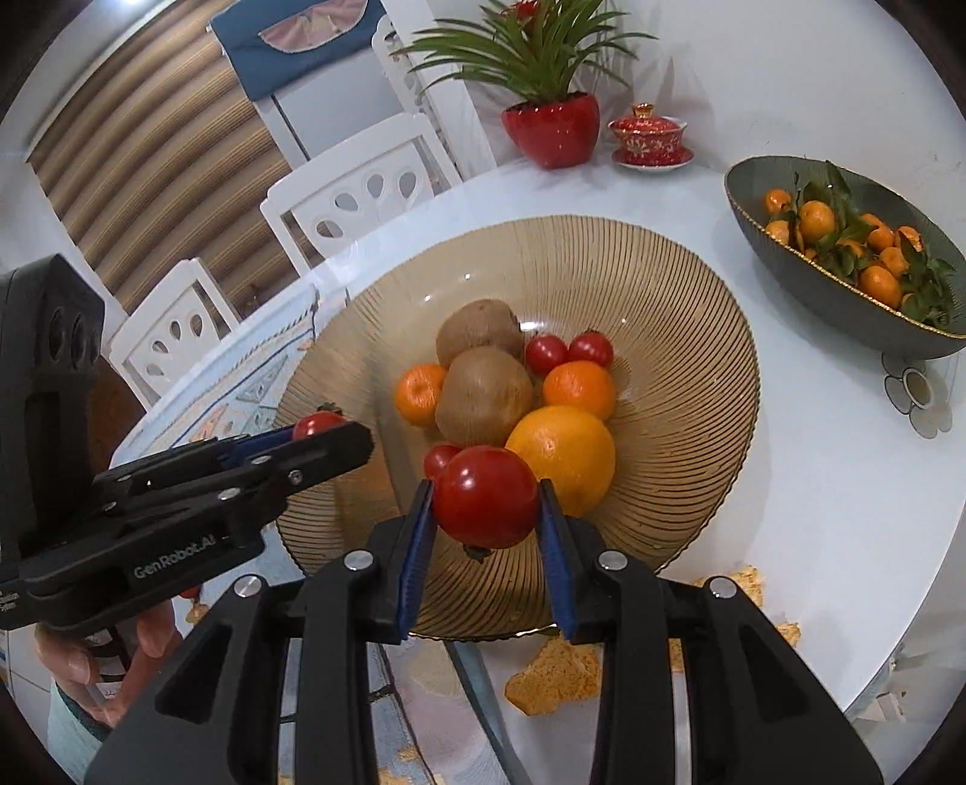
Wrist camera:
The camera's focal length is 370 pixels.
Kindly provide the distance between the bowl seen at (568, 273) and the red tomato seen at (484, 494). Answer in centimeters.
20.1 cm
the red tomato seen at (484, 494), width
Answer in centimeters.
3.1 cm
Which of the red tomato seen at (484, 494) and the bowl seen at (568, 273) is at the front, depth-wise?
the red tomato
